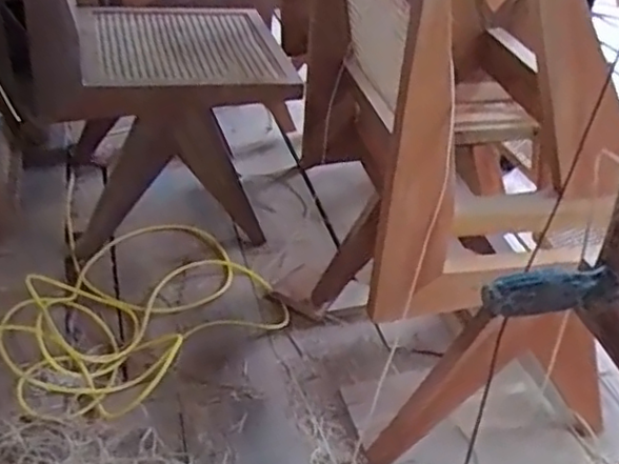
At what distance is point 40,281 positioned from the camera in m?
1.47

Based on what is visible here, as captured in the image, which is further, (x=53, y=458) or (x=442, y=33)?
(x=53, y=458)

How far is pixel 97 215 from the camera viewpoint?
169.7 centimetres

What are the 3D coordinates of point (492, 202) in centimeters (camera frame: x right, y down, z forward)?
(28.5, -4.6, 109.1)

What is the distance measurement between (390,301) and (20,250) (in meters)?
1.08

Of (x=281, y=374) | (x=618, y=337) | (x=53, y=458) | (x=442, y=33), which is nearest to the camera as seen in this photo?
(x=618, y=337)

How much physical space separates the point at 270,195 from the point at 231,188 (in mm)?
206

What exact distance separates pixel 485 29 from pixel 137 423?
3.238 ft

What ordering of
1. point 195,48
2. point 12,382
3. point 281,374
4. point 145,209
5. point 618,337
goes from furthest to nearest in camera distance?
point 195,48
point 145,209
point 281,374
point 12,382
point 618,337

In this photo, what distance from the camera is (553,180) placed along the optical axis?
1.07 m

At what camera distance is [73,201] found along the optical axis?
69.92 inches

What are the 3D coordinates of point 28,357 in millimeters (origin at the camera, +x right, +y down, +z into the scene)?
(-548, 245, 1339)

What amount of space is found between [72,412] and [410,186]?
0.75 metres

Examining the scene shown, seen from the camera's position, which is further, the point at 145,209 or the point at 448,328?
the point at 145,209

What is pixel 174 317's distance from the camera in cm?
151.7

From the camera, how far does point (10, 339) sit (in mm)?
1321

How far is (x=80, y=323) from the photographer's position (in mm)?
1512

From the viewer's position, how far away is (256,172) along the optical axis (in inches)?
83.63

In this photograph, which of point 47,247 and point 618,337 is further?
point 47,247

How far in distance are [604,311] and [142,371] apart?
1.05m

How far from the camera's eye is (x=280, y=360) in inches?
55.96

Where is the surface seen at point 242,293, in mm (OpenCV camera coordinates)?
(-153, 139, 1576)

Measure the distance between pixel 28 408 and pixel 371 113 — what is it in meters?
0.81
